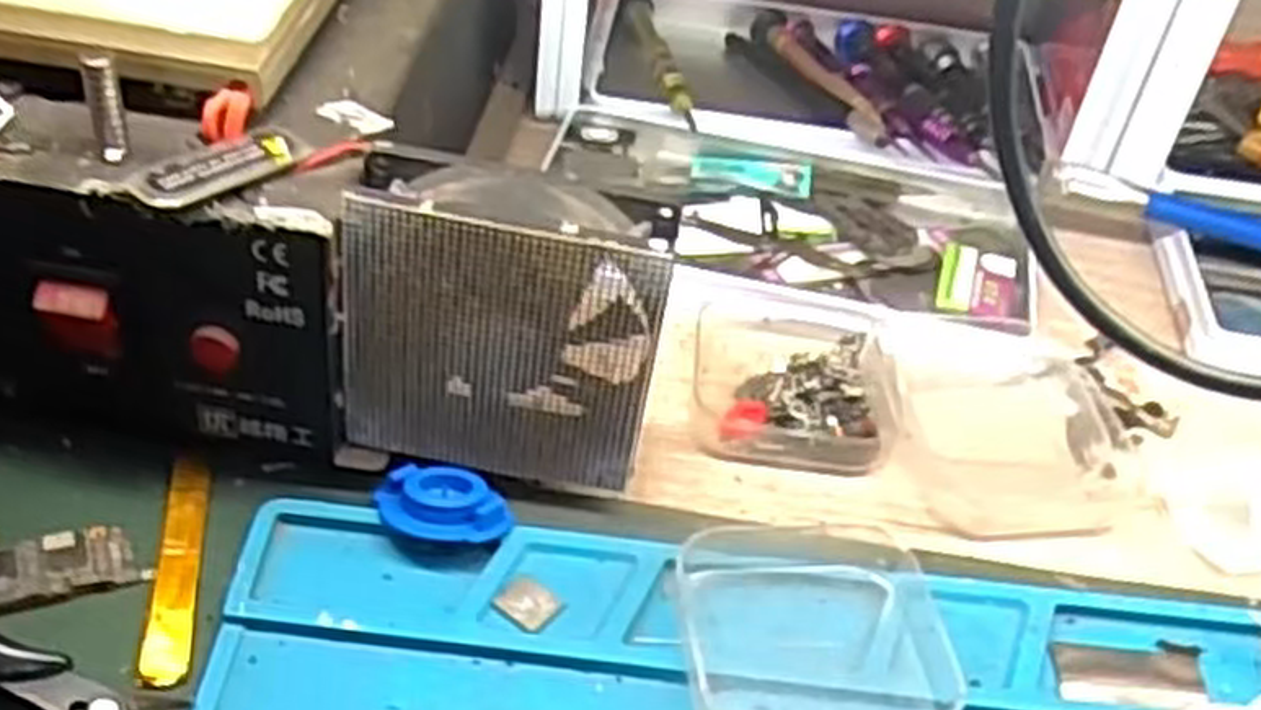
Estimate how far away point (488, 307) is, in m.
0.31
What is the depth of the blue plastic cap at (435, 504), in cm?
33.5
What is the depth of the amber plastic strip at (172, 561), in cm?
32.4
